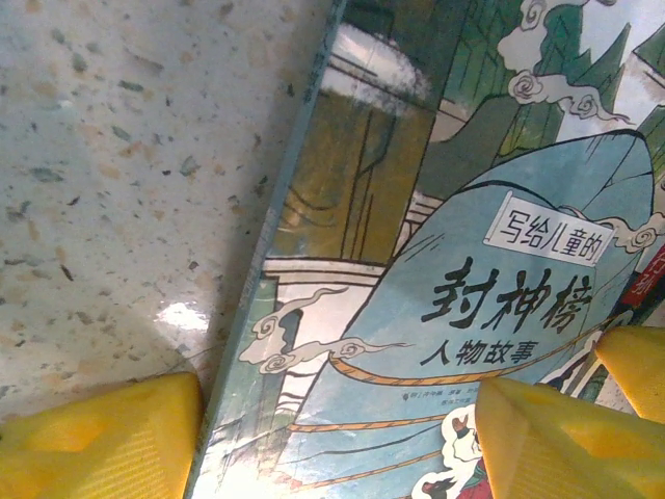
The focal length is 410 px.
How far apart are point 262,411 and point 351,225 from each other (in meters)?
0.048

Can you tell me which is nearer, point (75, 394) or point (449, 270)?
point (75, 394)

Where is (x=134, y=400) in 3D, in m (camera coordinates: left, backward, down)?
(0.037, -0.075, 0.028)

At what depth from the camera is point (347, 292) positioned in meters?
0.088

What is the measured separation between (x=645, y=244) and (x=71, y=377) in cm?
16.7

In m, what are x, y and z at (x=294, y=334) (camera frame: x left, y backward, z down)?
(0.008, -0.086, 0.018)

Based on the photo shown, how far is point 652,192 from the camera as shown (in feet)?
0.401

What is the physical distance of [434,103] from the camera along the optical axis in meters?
0.076

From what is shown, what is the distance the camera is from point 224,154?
68 mm

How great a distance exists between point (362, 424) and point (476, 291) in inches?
1.91

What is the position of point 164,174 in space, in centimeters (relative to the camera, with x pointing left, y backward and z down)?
(2.7, -6.6, -1.2)

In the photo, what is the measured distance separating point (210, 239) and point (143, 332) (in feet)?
0.073

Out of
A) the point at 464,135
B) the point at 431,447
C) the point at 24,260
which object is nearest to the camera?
the point at 24,260

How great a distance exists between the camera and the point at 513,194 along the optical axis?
0.097m

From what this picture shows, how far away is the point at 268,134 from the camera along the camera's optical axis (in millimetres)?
70

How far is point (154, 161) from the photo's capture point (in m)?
0.064

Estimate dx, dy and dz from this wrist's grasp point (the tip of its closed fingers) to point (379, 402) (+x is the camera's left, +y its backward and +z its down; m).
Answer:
(-0.012, -0.019, 0.008)

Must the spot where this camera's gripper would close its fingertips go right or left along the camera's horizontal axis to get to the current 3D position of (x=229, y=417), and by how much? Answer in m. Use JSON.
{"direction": "left", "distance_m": 0.024}

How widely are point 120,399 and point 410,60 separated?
8.2cm

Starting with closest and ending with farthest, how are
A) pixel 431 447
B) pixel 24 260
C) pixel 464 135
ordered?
pixel 24 260 < pixel 464 135 < pixel 431 447

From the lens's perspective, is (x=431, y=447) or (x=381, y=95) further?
(x=431, y=447)

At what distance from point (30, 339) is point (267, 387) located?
46 millimetres

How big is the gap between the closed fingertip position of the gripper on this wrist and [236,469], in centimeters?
3.2

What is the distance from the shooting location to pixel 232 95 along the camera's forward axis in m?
0.064

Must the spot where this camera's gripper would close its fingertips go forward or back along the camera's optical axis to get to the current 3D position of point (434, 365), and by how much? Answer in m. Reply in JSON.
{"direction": "forward", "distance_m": 0.022}

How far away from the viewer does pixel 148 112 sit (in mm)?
60

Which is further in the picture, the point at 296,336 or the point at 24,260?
the point at 296,336
